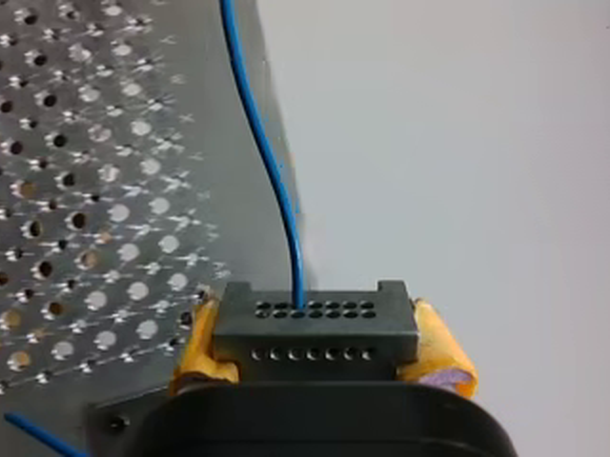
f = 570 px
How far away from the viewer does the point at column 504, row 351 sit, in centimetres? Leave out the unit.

36.4

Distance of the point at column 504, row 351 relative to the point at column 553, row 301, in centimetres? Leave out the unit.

4.6

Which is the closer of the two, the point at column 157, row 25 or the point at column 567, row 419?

point at column 157, row 25

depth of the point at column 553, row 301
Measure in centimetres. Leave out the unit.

37.1

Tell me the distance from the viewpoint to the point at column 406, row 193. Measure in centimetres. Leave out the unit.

34.2

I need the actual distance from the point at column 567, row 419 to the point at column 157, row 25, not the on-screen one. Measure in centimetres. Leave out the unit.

34.8

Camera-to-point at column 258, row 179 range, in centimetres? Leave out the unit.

30.4

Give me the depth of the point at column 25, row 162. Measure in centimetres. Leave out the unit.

27.6

